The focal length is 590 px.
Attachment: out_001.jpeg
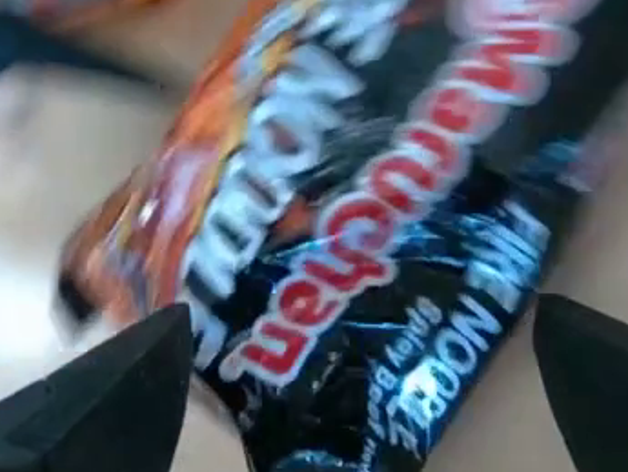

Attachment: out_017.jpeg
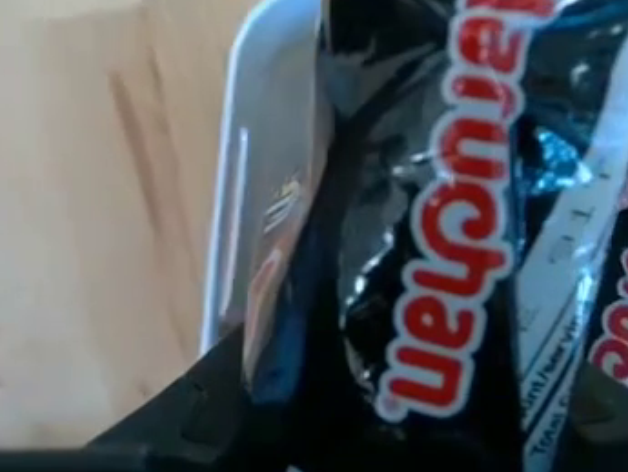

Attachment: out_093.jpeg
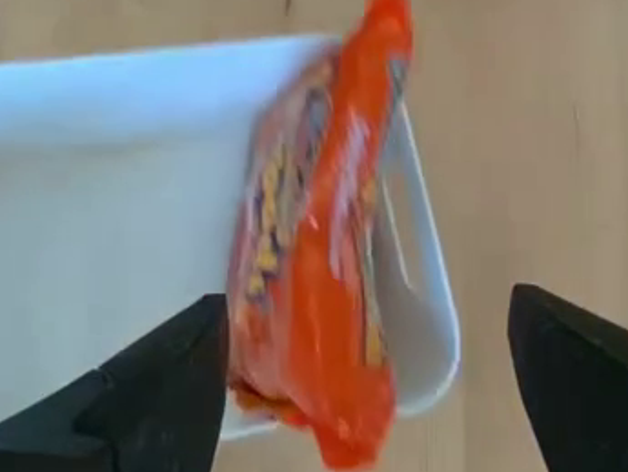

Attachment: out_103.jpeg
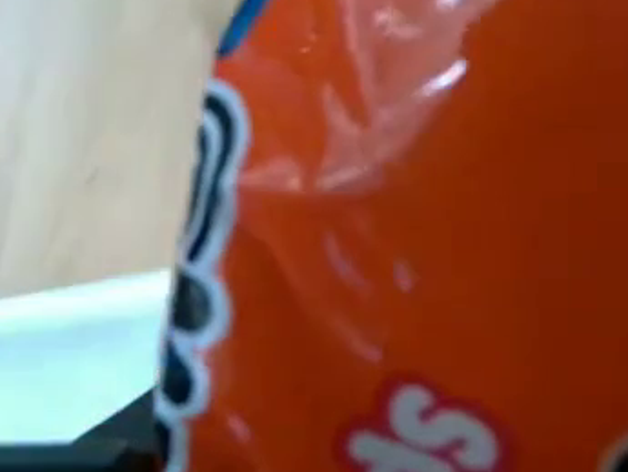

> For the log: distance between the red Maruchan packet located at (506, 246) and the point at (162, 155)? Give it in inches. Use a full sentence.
Measured point to point, the red Maruchan packet located at (506, 246) and the point at (162, 155) are 13.1in apart.
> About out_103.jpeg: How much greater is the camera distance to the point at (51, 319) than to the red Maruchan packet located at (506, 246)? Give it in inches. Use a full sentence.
The range offset of the point at (51, 319) beyond the red Maruchan packet located at (506, 246) is 10.3in.
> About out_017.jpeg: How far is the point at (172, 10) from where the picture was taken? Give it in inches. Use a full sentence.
The z-distance from the camera to the point at (172, 10) is 8.5in.
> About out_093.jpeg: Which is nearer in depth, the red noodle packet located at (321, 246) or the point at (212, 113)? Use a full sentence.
Of the red noodle packet located at (321, 246) and the point at (212, 113), the camera is closer to the red noodle packet located at (321, 246).
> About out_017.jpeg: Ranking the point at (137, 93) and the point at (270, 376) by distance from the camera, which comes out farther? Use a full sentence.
Measured from the camera, the farther of the point at (137, 93) and the point at (270, 376) is the point at (137, 93).
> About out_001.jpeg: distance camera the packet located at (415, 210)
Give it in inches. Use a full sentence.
The packet located at (415, 210) appears at a camera distance of 4.2in.
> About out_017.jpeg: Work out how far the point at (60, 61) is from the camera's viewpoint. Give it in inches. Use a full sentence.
The point at (60, 61) sits 8.6in from the camera.
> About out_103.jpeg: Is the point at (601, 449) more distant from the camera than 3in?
No
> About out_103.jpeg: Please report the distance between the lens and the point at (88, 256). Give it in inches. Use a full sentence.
From the lens, the point at (88, 256) is about 13.6in away.
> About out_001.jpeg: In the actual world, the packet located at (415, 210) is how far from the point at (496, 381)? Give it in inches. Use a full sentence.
Measured in 3D, the distance from the packet located at (415, 210) to the point at (496, 381) is 1.6in.
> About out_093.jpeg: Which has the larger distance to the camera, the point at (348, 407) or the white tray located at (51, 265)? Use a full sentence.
Comparing the point at (348, 407) with the white tray located at (51, 265), the object at greater depth is the white tray located at (51, 265).
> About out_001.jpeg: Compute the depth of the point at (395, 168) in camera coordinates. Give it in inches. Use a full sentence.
The estimated depth of the point at (395, 168) from the camera is 4.2in.
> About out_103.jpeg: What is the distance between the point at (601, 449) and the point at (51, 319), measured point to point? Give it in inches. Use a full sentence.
As the crow flies, the point at (601, 449) to the point at (51, 319) is 12.1in.
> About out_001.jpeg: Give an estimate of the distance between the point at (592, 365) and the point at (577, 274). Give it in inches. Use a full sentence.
A string stretched from the point at (592, 365) to the point at (577, 274) would measure 1.3in.
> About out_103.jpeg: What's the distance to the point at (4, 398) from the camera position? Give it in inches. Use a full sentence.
The scene depth at the point at (4, 398) is 12.7in.
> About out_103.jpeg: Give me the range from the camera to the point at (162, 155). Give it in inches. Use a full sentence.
The scene depth at the point at (162, 155) is 14.2in.
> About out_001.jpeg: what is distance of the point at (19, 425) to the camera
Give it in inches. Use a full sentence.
Measured from the camera, the point at (19, 425) is 2.4in away.
